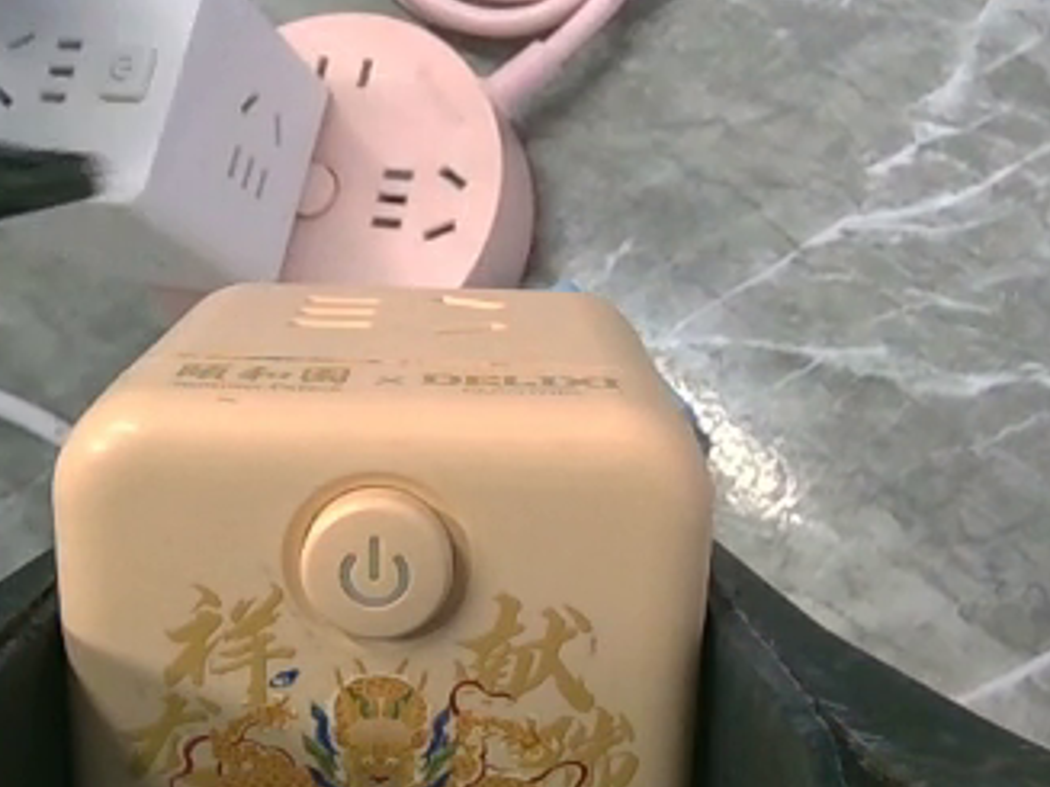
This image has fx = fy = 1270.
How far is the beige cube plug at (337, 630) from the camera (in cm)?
10.9
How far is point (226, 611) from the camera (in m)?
0.106
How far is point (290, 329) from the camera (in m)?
0.130
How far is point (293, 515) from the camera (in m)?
0.104
